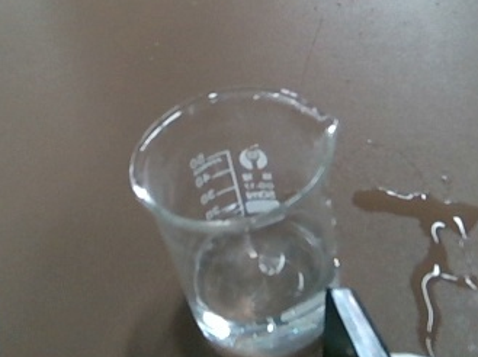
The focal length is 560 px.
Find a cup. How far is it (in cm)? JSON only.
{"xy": [231, 166], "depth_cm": 19.7}
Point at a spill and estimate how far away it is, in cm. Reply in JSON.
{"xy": [438, 215], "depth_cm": 17.8}
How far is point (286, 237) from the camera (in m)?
0.16
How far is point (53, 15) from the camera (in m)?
0.36
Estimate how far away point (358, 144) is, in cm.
21.1
